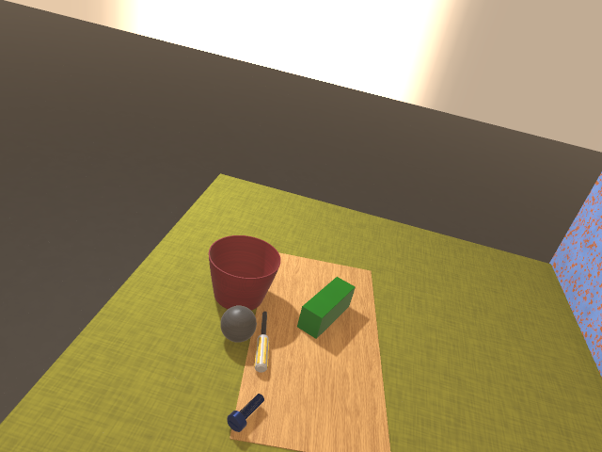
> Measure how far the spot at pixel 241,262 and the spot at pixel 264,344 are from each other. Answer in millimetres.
221
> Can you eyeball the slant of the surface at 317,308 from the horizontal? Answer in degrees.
1
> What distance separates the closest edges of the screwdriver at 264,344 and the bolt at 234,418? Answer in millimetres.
57
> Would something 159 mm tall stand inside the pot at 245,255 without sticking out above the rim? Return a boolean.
false
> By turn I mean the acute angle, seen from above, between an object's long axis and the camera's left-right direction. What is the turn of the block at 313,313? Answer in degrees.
56
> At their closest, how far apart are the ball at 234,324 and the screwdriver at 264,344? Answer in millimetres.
11
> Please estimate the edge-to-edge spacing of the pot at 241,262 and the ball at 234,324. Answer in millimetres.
27
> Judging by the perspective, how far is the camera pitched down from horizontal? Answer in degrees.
31
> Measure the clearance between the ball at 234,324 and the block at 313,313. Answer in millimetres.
93
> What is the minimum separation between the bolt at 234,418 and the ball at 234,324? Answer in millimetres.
114
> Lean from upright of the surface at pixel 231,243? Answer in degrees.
10
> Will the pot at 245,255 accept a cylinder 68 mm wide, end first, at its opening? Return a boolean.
true
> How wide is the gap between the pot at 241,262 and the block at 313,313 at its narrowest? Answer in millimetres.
78
